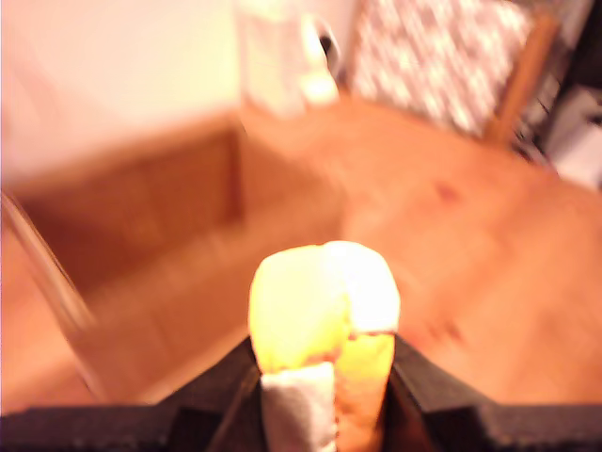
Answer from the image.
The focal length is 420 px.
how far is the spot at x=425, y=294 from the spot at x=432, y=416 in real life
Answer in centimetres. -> About 44.0 centimeters.
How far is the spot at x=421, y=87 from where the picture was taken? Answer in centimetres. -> About 76.3 centimeters.
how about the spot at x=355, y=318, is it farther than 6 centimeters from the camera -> Yes.
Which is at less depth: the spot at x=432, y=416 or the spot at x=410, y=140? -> The spot at x=432, y=416.
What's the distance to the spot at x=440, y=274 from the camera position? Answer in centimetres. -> About 51.9 centimeters.
